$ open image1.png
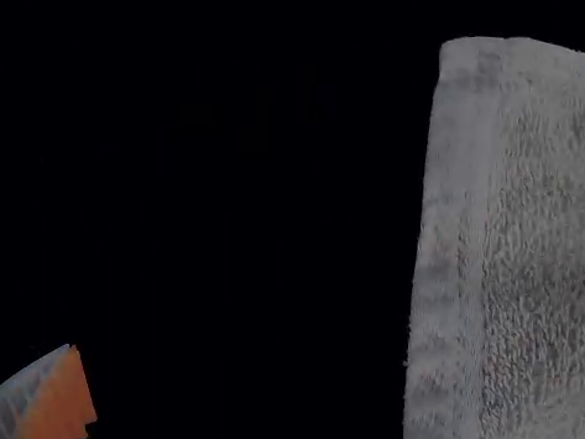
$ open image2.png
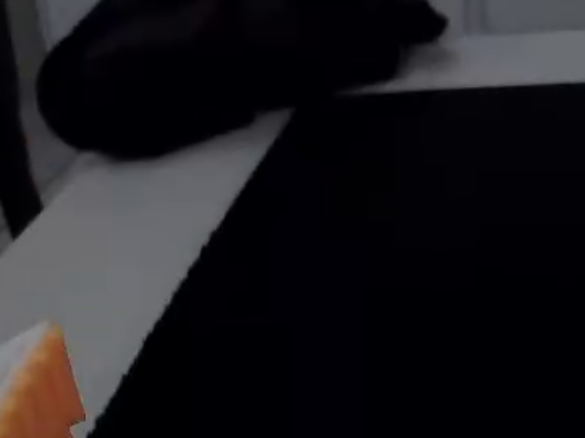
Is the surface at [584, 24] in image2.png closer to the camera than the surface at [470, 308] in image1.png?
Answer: no
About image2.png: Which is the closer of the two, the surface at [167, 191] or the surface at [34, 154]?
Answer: the surface at [167, 191]
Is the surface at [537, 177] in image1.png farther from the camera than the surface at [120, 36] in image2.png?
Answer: no
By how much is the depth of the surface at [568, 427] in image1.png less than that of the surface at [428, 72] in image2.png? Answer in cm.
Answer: 83.7 cm
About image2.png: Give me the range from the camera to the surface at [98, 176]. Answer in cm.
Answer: about 86.7 cm
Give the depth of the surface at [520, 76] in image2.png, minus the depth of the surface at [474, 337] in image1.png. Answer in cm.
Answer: 76.5 cm
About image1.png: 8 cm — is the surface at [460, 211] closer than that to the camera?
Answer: no
